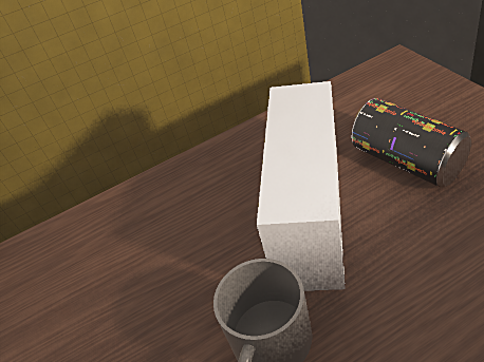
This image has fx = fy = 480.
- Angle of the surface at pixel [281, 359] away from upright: 1 degree
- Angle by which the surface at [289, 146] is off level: 0 degrees
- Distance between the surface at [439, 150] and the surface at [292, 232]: 197mm
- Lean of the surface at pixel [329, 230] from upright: 0 degrees
